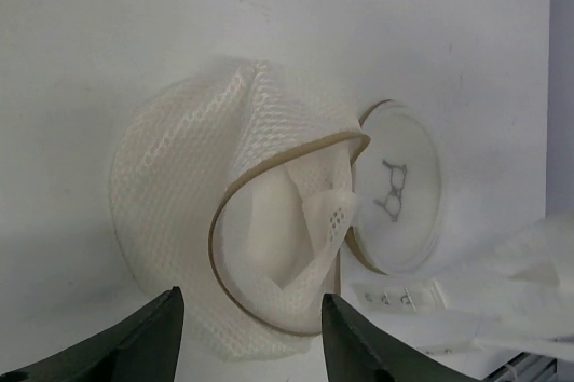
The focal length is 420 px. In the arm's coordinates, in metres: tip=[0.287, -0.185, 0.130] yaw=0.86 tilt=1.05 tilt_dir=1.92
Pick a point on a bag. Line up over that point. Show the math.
Bag: at (173, 193)
Going straight down, the gripper lands at: (123, 275)
Error right in the image: about 0.029 m
Error up in the image: about 0.049 m
Image right, in the arm's axes = (cos(yaw), sin(yaw)) = (cos(0.86), sin(0.86)) = (0.652, 0.758)
Image up, in the arm's axes = (-sin(yaw), cos(yaw)) = (-0.758, 0.652)
Move = error right * image right + error up * image up = 0.029 * (0.652, 0.758) + 0.049 * (-0.758, 0.652) = (-0.018, 0.054) m
Target = tip + move = (0.287, -0.185) + (-0.018, 0.054) = (0.269, -0.131) m
Distance to move = sqrt((-0.018)^2 + 0.054^2) = 0.057 m
Lined up before moving (within 0.02 m)? 0.057 >= 0.02, so no
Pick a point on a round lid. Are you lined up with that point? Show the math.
Round lid: at (399, 188)
Going straight down, the gripper lands at: (123, 275)
Error right in the image: about 0.263 m
Error up in the image: about 0.071 m
Image right, in the arm's axes = (cos(yaw), sin(yaw)) = (cos(0.86), sin(0.86)) = (0.652, 0.758)
Image up, in the arm's axes = (-sin(yaw), cos(yaw)) = (-0.758, 0.652)
Move = error right * image right + error up * image up = 0.263 * (0.652, 0.758) + 0.071 * (-0.758, 0.652) = (0.118, 0.246) m
Target = tip + move = (0.287, -0.185) + (0.118, 0.246) = (0.405, 0.061) m
Distance to move = sqrt(0.118^2 + 0.246^2) = 0.273 m
Lined up (within 0.02 m)? 0.273 >= 0.02, so no
